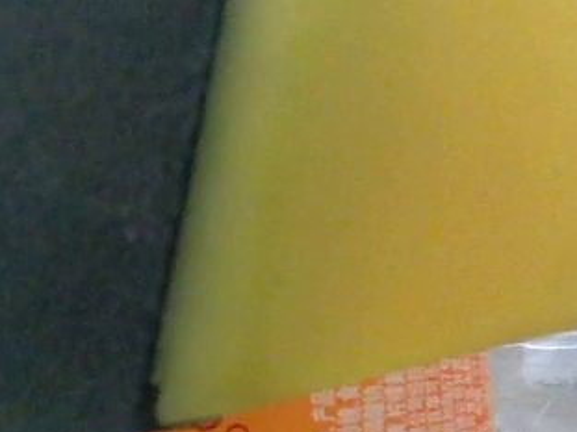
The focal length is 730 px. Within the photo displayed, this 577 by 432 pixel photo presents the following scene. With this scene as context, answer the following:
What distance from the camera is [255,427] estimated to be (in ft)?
0.196

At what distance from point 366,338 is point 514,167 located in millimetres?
15

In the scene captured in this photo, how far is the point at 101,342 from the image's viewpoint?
0.113 feet

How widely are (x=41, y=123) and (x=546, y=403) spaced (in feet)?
0.959

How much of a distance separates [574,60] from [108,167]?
31mm

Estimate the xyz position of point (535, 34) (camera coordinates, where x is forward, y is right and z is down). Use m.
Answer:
(0.045, 0.015, -0.011)

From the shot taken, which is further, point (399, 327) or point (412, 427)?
point (412, 427)

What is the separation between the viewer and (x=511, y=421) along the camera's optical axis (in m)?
0.294

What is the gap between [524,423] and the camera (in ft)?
0.953

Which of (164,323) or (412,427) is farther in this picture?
(412,427)

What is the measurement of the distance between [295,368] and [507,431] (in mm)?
284

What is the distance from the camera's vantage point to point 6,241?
0.114ft

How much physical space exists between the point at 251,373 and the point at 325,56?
16 mm

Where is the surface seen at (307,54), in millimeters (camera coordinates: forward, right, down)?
(37, 1, -8)

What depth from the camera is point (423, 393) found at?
6.6cm

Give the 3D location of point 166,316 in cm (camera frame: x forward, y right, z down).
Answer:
(3.5, -0.6, 0.5)

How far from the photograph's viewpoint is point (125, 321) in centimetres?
3.5

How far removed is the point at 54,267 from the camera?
0.114 ft

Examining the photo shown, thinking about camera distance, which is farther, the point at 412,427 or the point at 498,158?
the point at 412,427

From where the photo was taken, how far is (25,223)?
0.115ft
